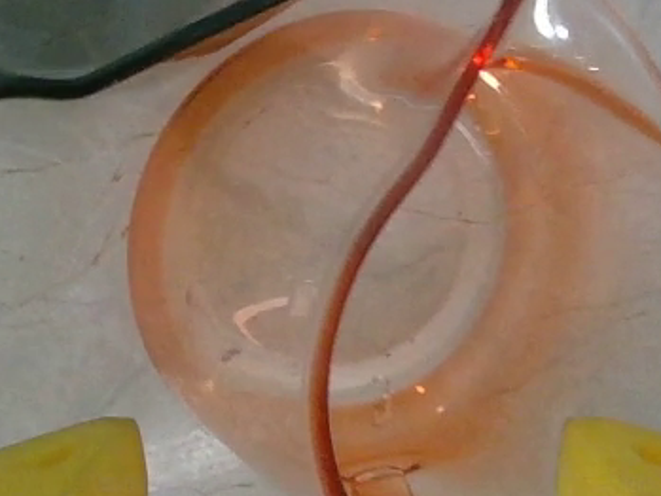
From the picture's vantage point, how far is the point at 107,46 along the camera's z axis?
154mm

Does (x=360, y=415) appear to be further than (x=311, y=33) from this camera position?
Yes

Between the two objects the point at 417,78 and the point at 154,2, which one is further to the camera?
the point at 417,78

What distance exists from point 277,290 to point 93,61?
0.066 metres

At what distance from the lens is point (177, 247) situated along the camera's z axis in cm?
16.9

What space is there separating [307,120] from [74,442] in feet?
0.343

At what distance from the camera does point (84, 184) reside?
0.523ft

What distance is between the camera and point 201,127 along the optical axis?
6.46 inches

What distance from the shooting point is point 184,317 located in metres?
0.173

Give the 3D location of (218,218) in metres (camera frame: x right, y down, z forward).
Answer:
(-0.025, -0.007, 0.171)

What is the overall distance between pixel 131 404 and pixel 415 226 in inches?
3.14

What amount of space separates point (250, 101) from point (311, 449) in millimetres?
87

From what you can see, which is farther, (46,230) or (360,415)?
(360,415)

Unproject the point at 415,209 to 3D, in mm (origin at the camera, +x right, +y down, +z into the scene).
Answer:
(22, -10, 187)

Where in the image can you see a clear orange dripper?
(470,345)

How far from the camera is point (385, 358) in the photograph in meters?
0.191

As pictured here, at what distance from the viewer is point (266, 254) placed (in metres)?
0.176

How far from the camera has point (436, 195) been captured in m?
0.188
